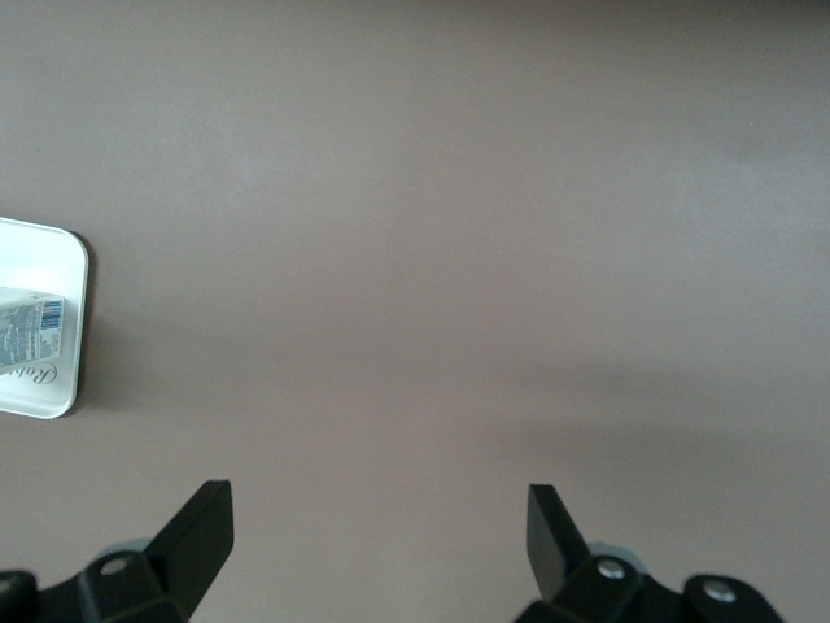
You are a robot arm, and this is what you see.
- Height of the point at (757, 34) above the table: 0 mm
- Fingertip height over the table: 393 mm
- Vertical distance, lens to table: 546 mm
